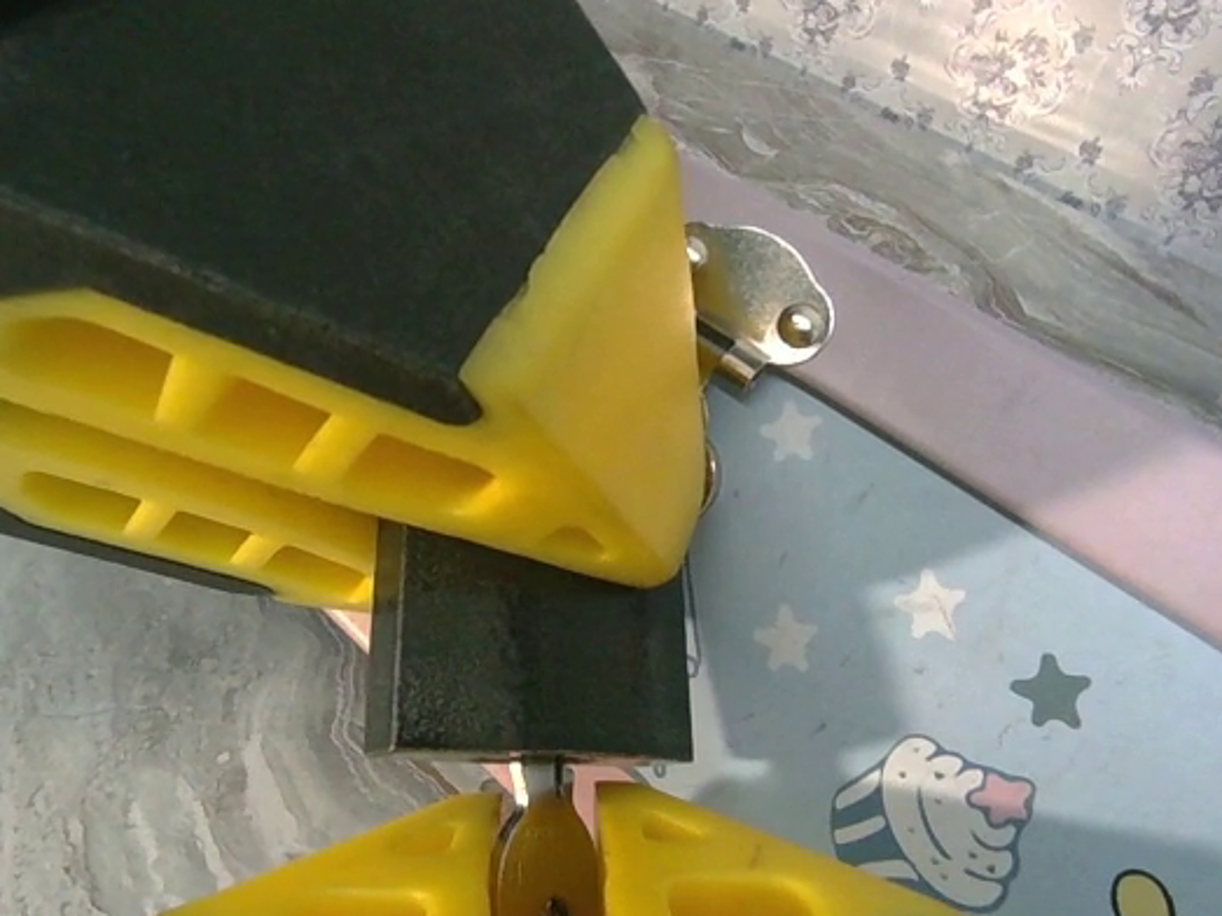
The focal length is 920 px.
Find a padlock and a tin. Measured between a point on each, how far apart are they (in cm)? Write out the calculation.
Padlock: at (526, 641), depth ≈ 8.5 cm
Tin: at (959, 632), depth ≈ 9.9 cm
Difference in the image plane ≈ 4.7 cm
Depth difference = 9.9 - 8.5 = 1.4 cm
Distance = √(difference in the image plane² + depth difference²) = √(4.7² + 1.4²) = 4.9 cm
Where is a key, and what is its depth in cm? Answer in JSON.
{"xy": [543, 891], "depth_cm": 7.9}
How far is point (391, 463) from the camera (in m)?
0.073
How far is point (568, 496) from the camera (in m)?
0.072
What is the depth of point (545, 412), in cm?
6.4
